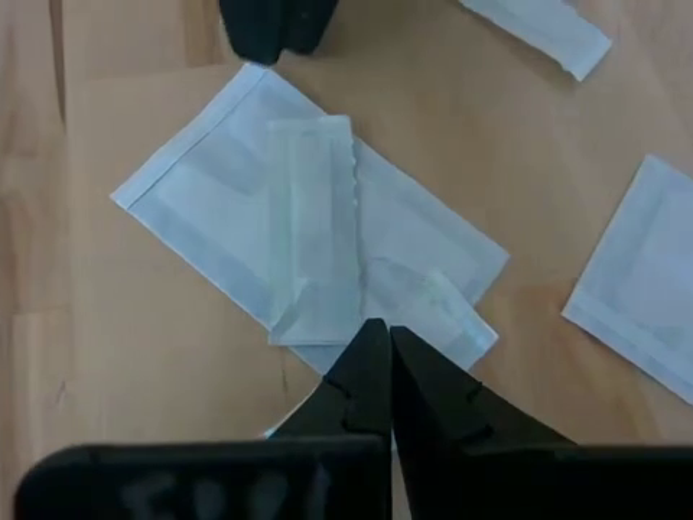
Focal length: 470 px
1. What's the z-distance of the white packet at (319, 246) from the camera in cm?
That's 10.5 cm.
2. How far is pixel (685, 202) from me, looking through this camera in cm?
Roughly 10.9 cm.
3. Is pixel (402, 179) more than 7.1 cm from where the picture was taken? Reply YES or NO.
YES
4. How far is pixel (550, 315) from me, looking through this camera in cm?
It's roughly 10.2 cm from the lens.
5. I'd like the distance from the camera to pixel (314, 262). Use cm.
It's 10.4 cm away.
